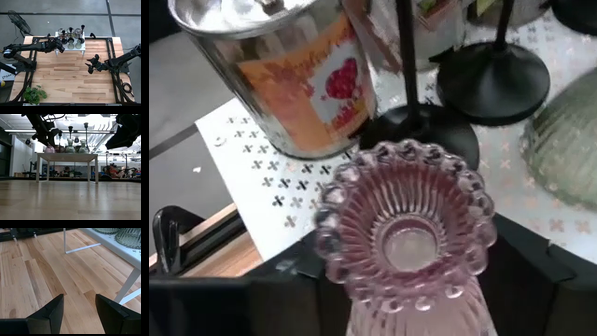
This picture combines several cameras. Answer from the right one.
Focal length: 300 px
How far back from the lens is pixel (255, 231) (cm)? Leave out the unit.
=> 16.9
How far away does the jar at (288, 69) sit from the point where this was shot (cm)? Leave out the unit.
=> 12.7
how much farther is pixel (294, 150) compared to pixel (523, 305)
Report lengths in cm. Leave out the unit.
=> 10.8
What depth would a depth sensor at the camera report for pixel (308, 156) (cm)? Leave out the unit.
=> 18.0
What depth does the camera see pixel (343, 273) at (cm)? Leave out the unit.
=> 6.9
